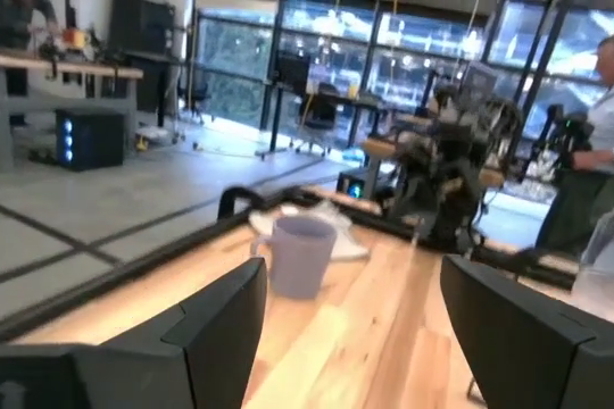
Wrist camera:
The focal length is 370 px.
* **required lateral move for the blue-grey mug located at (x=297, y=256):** left
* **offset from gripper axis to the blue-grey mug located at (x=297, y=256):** 3.9 cm left, 16.6 cm down
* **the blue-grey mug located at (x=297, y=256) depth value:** 47.7 cm
